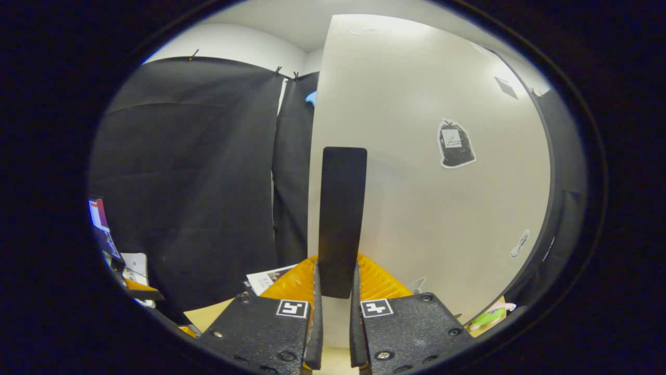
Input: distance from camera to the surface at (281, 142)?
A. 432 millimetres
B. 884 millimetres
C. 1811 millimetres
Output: B
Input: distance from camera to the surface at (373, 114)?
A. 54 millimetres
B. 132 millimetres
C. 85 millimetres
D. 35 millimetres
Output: B
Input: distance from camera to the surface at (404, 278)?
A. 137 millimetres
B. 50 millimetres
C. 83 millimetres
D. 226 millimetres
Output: A
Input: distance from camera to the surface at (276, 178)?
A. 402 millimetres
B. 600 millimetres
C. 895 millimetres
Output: C
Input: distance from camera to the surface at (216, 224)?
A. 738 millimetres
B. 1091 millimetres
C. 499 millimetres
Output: A
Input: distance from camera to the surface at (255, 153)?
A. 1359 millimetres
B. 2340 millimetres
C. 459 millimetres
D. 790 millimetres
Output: D
